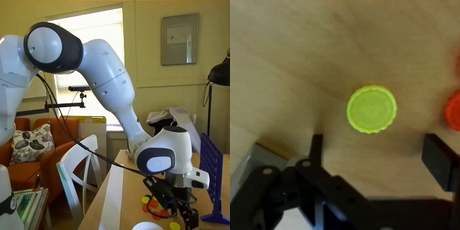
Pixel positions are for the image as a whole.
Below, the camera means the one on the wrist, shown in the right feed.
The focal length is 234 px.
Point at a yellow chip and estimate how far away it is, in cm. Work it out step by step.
Pixel: (372, 109)
Opposite edges: (346, 109), (397, 109)
Size in the image = 397 - 346 = 51 px
Physical size ≈ 3.2 cm
Depth = focal length · physical size / size in the image = 234 · 3.2 / 51 = 14.7 cm
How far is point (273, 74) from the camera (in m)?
0.145
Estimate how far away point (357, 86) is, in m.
0.148
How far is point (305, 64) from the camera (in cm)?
14.3
